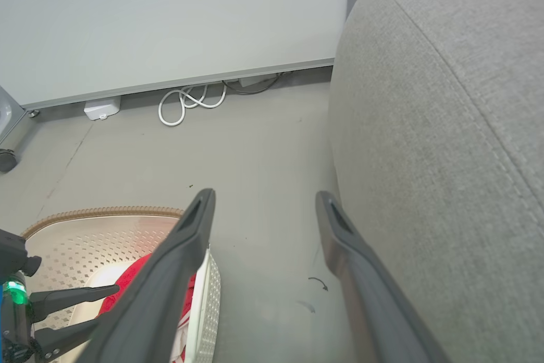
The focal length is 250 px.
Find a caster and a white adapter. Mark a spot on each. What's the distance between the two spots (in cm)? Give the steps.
Caster: pixel (2, 160), depth: about 64.3 cm
White adapter: pixel (101, 109), depth: about 73.2 cm
Offset in the image plane: about 26.9 cm
Depth offset = 73.2 - 64.3 = 8.9 cm
Distance = sqrt(offset in the image plane^2 + depth offset^2) = sqrt(26.9^2 + 8.9^2) = 28.3 cm
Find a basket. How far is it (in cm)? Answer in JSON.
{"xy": [103, 212], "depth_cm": 34.6}
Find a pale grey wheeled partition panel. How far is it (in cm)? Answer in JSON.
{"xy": [144, 40], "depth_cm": 58.5}
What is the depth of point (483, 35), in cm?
15.4
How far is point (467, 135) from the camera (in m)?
0.134
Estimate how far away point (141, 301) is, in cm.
6.1
